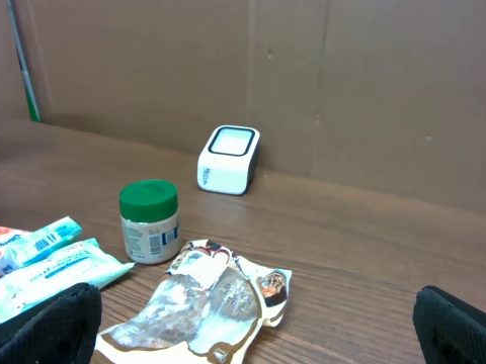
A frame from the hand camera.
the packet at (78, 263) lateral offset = left by 19.2 cm
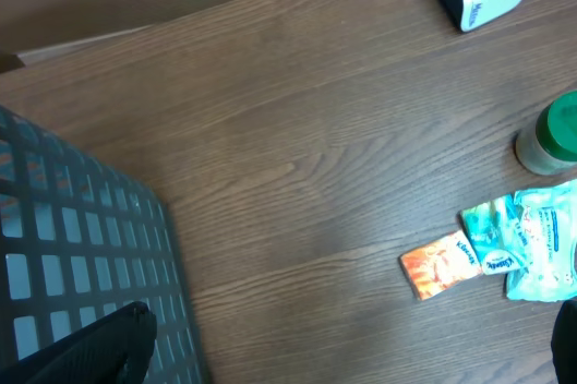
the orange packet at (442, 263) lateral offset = right by 10.6 cm
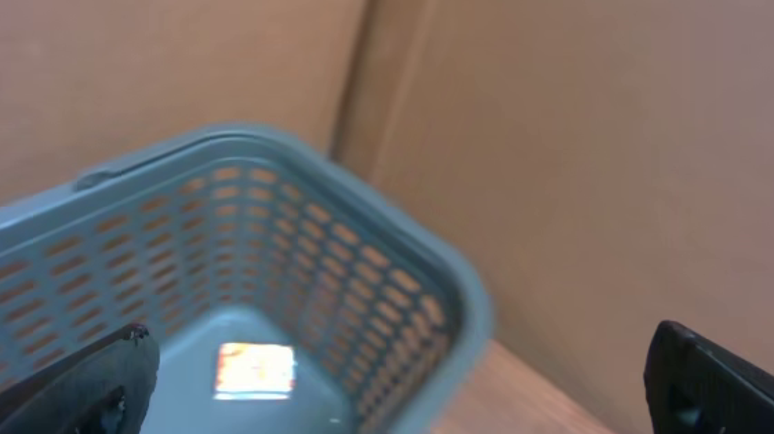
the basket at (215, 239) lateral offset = left by 17.6 cm
